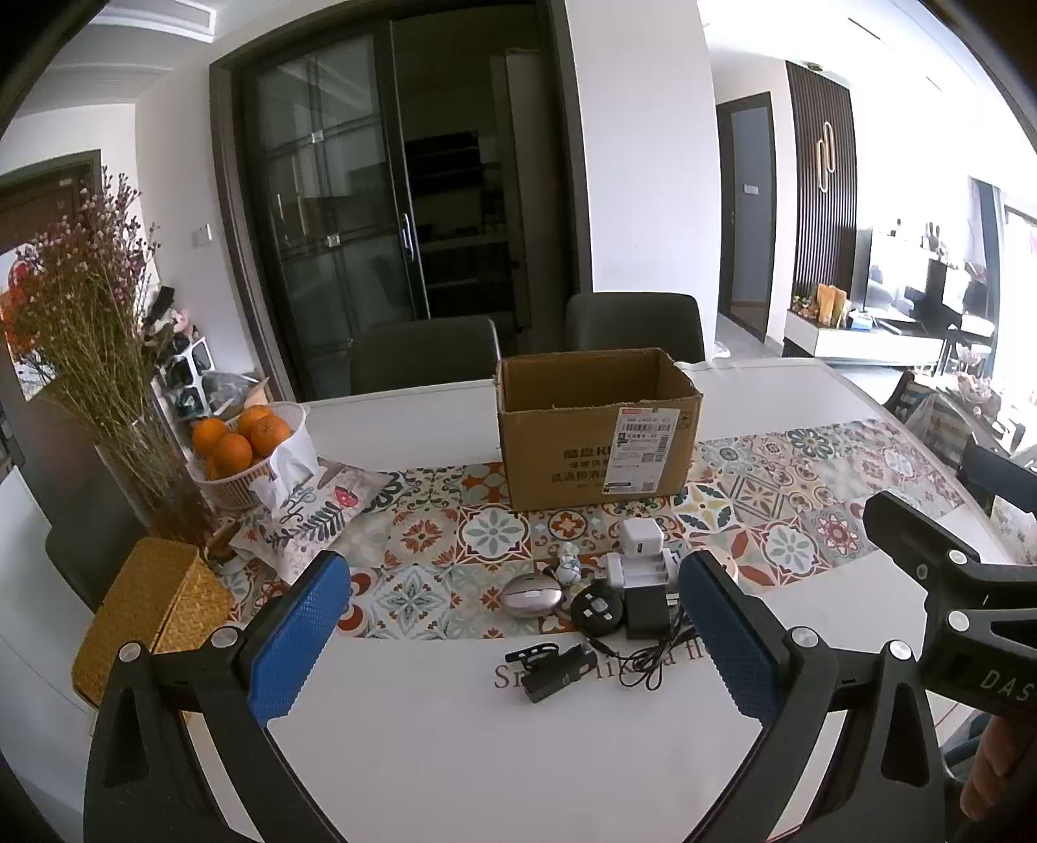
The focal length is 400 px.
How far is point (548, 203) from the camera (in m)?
1.536
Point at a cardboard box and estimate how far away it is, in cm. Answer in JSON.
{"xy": [592, 425], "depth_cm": 43.1}
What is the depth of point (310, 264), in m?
1.524
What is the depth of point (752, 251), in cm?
307.1
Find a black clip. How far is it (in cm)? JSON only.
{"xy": [549, 671], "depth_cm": 31.0}
